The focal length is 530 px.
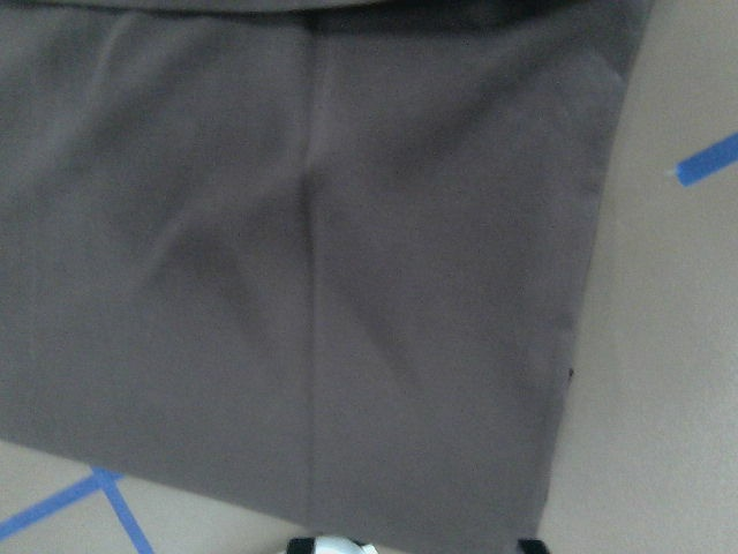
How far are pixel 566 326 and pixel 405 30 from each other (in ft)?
0.48

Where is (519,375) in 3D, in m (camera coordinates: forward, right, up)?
(0.241, 0.067, -0.045)

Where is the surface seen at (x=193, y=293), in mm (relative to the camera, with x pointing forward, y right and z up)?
(273, -91, -9)

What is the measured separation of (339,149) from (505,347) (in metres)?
0.12

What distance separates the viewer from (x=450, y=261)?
0.24m

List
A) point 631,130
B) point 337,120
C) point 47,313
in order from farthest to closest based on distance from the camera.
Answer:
point 47,313
point 337,120
point 631,130

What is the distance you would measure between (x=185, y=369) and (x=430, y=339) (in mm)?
131

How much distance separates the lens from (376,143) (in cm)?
24.2

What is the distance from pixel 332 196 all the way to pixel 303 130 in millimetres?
33

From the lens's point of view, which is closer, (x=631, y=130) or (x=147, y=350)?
(x=631, y=130)

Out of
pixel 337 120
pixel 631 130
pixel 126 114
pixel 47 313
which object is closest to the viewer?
pixel 631 130

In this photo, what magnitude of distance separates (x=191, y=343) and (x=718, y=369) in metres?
0.24

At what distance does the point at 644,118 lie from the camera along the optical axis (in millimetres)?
217

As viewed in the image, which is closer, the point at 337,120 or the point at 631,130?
the point at 631,130

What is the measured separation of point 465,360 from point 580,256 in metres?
0.07

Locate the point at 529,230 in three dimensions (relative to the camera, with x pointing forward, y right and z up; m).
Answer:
(0.232, 0.069, 0.020)

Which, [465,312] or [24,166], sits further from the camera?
[24,166]

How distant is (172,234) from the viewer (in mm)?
272

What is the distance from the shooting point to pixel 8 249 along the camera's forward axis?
0.965 ft

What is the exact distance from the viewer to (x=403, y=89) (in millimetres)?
236

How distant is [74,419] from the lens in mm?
299

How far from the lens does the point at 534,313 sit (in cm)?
23.6

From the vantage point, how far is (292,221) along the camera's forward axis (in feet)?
0.84
